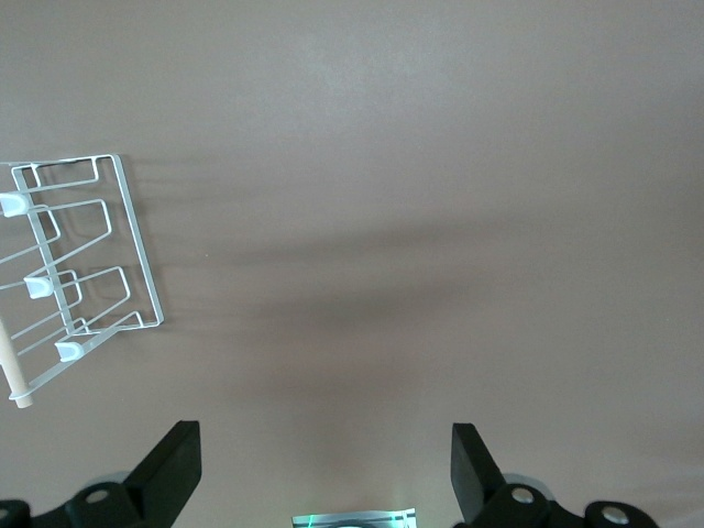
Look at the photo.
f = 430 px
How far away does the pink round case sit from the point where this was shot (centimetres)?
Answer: can't see any pink round case
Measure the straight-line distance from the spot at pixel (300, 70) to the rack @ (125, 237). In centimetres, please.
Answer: 30.5 centimetres
